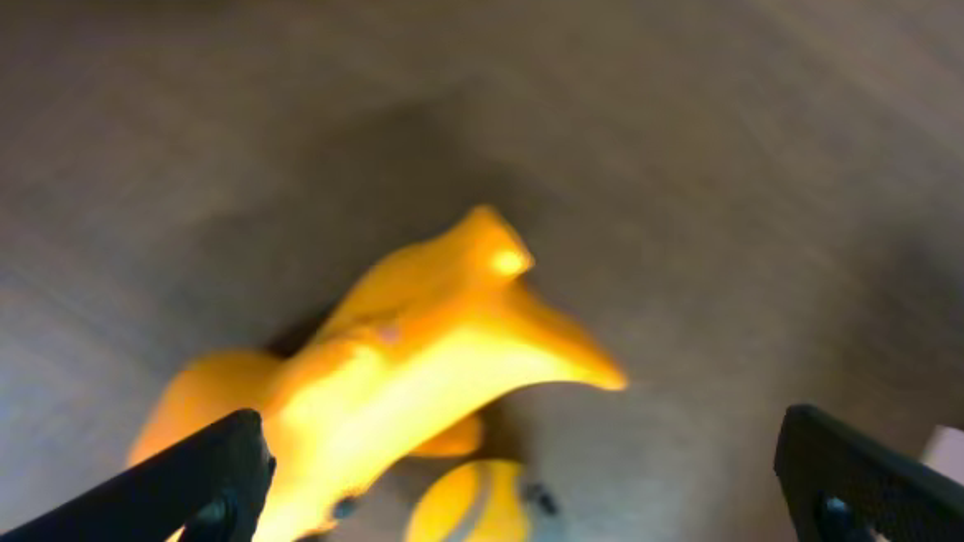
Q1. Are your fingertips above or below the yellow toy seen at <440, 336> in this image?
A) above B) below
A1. B

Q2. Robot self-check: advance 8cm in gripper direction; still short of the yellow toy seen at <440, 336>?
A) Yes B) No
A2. B

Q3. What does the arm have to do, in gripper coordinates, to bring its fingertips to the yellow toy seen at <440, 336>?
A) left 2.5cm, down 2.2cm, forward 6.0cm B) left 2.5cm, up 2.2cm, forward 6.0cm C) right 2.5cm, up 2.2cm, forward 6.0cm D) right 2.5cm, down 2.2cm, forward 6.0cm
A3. A

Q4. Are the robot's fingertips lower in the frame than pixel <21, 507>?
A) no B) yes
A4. A

